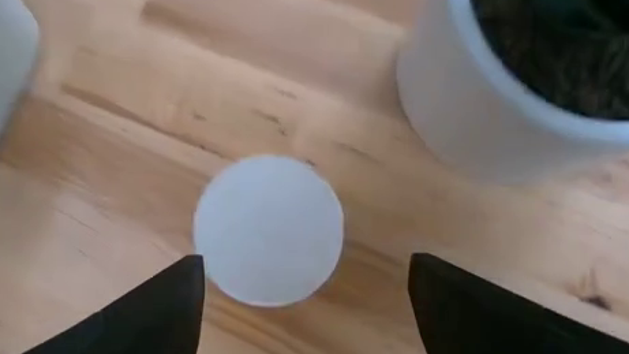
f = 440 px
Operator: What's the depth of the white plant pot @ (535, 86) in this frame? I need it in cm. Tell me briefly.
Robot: 13.6 cm, roughly.
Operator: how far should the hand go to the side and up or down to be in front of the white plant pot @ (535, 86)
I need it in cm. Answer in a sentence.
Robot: The offset is 7.1 cm right and 4.0 cm up.
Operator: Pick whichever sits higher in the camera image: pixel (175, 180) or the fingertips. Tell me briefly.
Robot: In the camera image, pixel (175, 180) appears higher than the fingertips.
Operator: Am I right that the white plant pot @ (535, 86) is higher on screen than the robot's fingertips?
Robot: Yes.
